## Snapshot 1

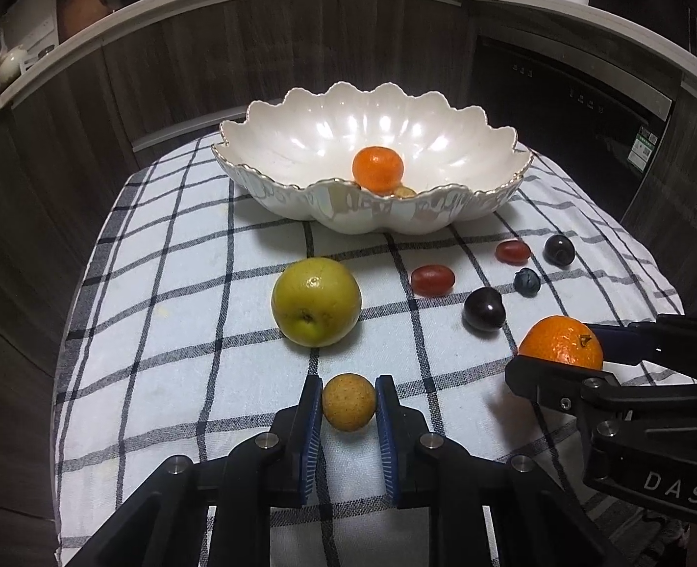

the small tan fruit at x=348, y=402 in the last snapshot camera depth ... 10.5 cm
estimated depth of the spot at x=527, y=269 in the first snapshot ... 19.4 cm
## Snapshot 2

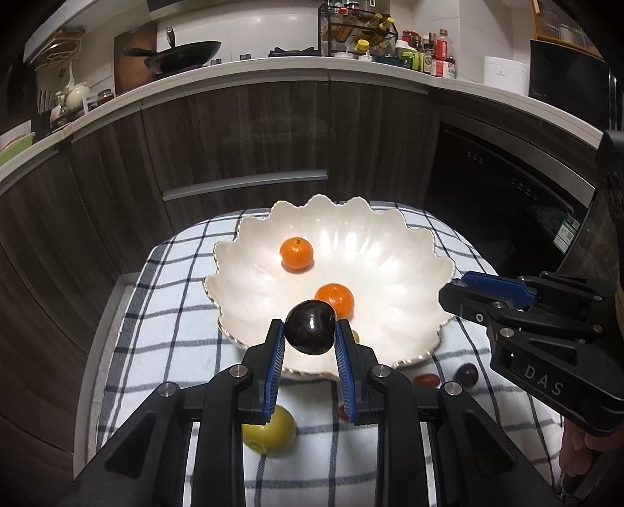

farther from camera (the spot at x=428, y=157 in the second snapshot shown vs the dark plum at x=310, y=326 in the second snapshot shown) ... the spot at x=428, y=157 in the second snapshot shown
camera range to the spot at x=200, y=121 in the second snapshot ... 57.1 cm
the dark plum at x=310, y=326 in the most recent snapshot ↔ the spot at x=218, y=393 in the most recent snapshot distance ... 5.8 cm
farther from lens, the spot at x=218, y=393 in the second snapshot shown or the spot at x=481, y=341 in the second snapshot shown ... the spot at x=481, y=341 in the second snapshot shown
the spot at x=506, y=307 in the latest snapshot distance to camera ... 9.0 cm
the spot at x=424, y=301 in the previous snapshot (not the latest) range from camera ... 19.0 cm
